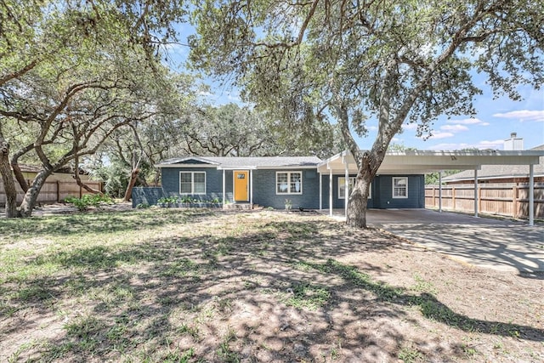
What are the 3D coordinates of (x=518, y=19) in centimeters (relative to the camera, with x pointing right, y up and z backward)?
(567, 372, -618)

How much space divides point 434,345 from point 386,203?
13.8 meters

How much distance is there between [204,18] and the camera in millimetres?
4930

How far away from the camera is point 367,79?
8797mm

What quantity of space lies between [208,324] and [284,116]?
24.7 ft

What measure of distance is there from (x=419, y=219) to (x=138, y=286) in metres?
10.4

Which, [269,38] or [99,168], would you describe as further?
[99,168]

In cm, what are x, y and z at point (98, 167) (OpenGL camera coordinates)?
(-1427, 119, -2203)

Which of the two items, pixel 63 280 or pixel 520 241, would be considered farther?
pixel 520 241

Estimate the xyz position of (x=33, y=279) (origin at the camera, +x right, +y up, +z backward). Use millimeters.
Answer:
(-3491, -1431, -3928)

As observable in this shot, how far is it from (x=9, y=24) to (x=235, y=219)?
7812mm

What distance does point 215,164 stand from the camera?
14953 millimetres

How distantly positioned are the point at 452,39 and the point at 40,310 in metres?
9.48

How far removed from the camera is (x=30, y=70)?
7871mm

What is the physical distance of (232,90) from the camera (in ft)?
22.2

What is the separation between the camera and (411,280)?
394 cm

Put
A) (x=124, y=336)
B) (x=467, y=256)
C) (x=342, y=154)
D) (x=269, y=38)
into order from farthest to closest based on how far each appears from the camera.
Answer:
(x=342, y=154)
(x=269, y=38)
(x=467, y=256)
(x=124, y=336)

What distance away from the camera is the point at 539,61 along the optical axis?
25.5 feet

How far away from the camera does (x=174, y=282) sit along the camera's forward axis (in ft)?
12.4

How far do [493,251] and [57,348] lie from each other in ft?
24.1

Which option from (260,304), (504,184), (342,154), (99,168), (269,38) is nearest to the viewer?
(260,304)

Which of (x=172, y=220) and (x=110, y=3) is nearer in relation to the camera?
(x=110, y=3)

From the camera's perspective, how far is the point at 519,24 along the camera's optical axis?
6.07 m
